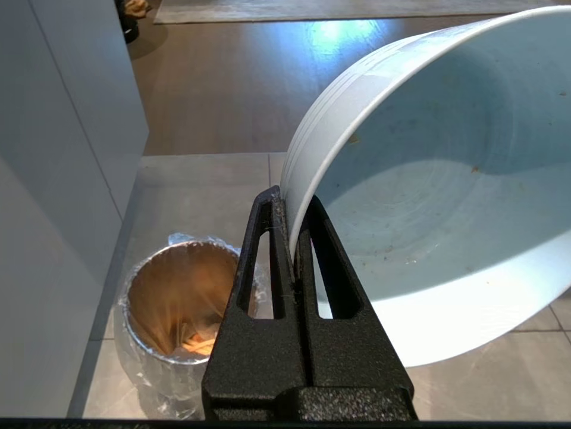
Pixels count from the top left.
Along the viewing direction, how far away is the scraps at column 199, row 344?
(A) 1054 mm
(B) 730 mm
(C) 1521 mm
B
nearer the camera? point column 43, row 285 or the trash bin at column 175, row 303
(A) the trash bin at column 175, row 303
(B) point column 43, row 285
B
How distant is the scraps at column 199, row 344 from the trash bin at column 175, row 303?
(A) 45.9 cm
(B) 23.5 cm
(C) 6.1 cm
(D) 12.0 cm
D
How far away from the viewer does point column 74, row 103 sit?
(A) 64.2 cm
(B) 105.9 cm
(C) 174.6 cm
A
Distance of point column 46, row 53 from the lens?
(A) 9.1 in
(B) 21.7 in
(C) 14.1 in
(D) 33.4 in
B
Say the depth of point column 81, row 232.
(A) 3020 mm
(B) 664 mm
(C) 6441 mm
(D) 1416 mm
B
